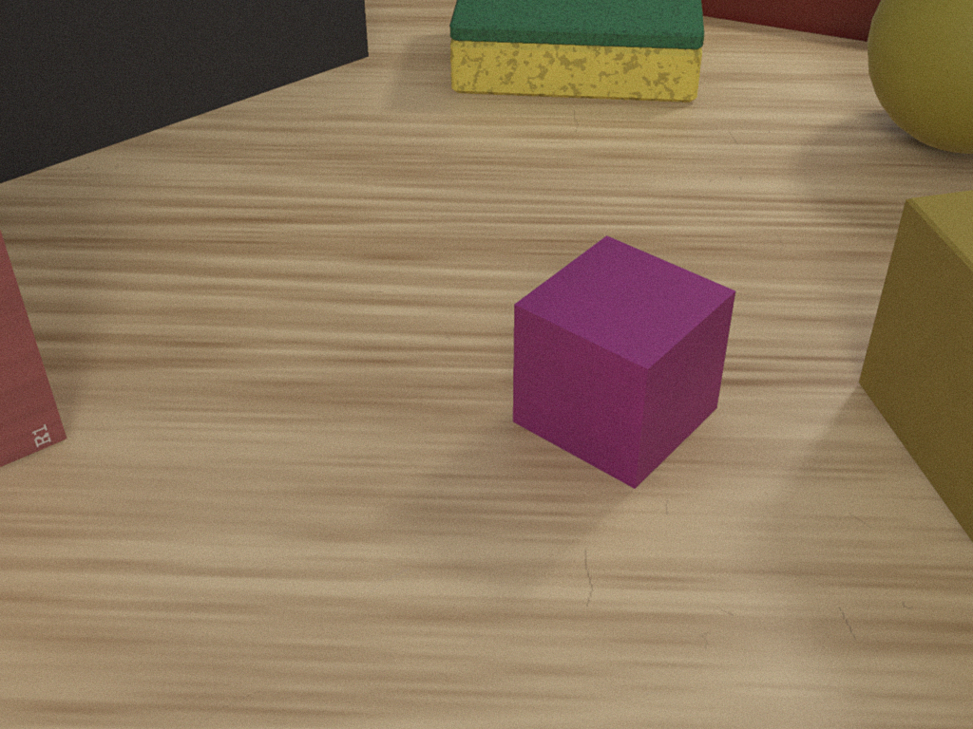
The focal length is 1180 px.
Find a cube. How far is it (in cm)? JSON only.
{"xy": [620, 358], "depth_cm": 25.0}
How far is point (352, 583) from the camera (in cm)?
24.8
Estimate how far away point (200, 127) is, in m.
0.40
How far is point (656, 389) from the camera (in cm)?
25.4
